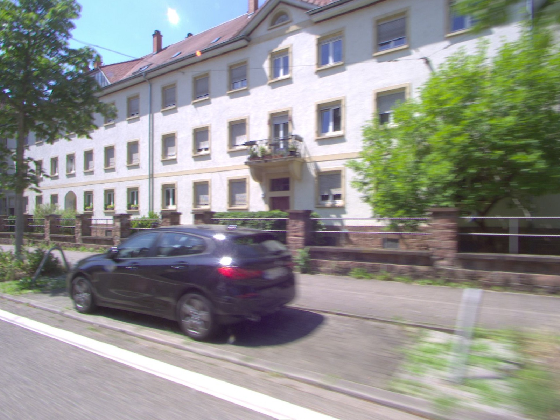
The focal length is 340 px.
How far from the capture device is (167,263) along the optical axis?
4.74 meters

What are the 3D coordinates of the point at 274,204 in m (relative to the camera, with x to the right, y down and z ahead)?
(-0.30, -0.24, 17.20)

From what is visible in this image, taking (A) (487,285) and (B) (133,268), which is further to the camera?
(A) (487,285)

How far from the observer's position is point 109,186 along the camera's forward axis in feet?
81.1

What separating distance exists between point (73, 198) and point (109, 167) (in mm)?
6268

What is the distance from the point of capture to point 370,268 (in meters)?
8.04

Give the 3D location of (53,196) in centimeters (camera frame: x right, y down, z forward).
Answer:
(-1930, -110, 2938)

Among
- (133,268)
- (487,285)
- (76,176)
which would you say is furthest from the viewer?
(76,176)

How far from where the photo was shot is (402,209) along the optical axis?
971 centimetres

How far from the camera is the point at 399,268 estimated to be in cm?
769

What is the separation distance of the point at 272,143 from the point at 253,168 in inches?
63.8

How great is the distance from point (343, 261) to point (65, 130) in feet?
31.4

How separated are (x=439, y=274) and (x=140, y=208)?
20001 millimetres

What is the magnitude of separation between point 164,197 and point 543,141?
1911cm

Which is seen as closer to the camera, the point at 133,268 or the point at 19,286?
the point at 133,268

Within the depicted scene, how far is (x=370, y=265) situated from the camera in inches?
317

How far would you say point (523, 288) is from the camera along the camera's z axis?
6.44 meters

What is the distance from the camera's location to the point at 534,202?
1124cm

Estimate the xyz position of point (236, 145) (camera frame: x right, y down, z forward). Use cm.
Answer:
(-237, -335, 1858)

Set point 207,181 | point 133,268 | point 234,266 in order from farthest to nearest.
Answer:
point 207,181 > point 133,268 > point 234,266

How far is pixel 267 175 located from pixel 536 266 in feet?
40.5

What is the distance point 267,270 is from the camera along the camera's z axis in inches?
180

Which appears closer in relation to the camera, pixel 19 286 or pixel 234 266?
pixel 234 266
